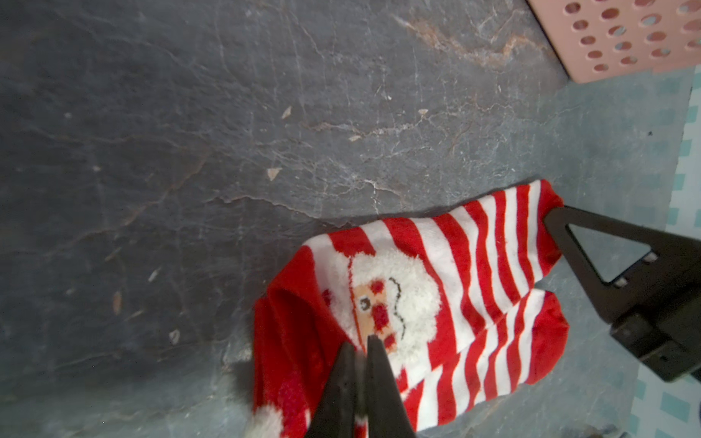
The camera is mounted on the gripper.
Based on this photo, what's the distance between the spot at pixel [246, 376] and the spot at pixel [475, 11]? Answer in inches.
Looks like 8.8 in.
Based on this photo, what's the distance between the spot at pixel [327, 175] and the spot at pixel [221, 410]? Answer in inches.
Looks like 4.0 in.
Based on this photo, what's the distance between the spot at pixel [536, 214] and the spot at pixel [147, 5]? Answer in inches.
Looks like 9.9 in.
